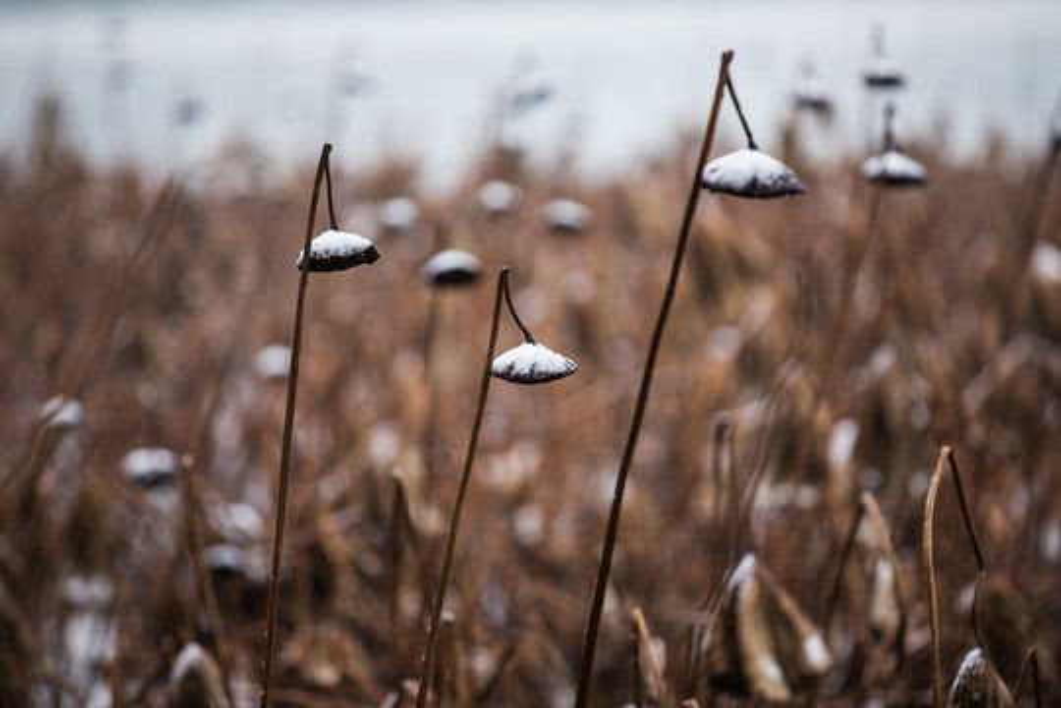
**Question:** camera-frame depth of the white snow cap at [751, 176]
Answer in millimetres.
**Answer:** 1210 mm

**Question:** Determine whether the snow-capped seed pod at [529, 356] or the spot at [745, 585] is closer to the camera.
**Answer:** the snow-capped seed pod at [529, 356]

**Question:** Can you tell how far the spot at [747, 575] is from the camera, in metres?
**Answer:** 1.625 m

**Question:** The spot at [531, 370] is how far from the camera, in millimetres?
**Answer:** 1204 mm

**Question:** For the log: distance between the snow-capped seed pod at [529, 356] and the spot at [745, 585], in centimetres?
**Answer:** 56.4 cm

